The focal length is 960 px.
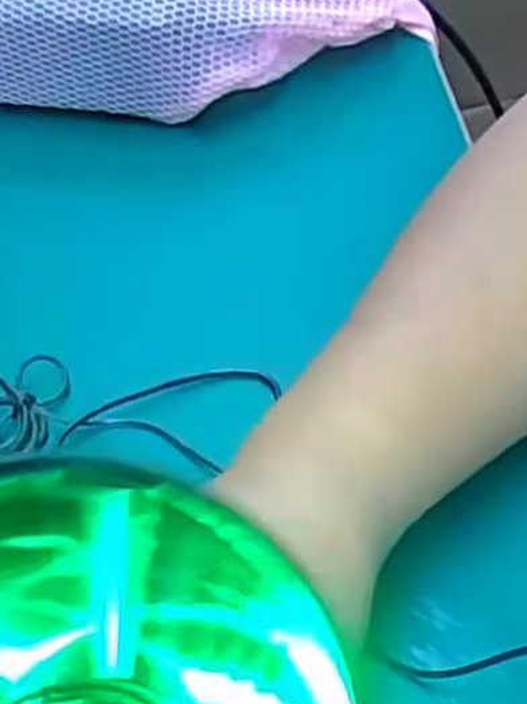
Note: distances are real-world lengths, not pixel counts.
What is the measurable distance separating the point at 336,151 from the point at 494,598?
0.236 metres

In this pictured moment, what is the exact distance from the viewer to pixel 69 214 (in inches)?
18.07

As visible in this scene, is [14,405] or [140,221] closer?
[14,405]

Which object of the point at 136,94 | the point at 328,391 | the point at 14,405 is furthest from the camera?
the point at 136,94

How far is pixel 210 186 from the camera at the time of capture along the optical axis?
449 mm

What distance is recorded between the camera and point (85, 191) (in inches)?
17.99

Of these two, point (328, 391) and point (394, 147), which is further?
point (394, 147)

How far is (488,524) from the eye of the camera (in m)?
0.332

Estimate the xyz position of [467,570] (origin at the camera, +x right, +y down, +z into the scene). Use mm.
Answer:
(71, 76, 325)

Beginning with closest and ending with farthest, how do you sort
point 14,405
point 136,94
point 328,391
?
point 328,391, point 14,405, point 136,94

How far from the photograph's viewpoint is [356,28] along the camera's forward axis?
46.4cm

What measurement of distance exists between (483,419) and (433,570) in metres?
0.062

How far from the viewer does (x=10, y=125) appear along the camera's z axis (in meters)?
0.470

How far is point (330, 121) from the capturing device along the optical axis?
1.533 feet

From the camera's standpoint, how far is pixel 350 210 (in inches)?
18.49

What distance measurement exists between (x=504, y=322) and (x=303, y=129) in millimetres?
194

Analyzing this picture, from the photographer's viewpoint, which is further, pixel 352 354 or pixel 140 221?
pixel 140 221

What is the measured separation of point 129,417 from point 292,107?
180mm

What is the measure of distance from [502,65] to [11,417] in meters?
0.922

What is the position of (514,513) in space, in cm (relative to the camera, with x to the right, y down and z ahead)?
(8.9, 5.8, 33.3)

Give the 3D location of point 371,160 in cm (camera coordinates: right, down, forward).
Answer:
(5.3, -9.1, 47.5)

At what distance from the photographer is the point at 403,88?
0.481 metres

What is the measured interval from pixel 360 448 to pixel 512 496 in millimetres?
101
